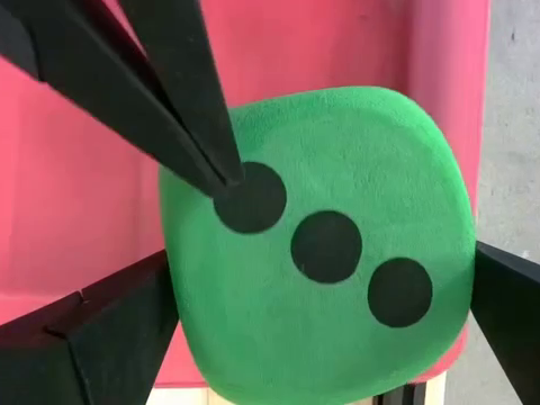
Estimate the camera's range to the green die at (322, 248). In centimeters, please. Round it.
9 centimetres.
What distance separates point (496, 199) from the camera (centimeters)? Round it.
108 centimetres.
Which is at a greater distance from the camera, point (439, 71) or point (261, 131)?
Point (439, 71).
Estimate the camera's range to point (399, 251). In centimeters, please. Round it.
9 centimetres.
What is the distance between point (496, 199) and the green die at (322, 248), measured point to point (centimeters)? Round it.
120 centimetres.
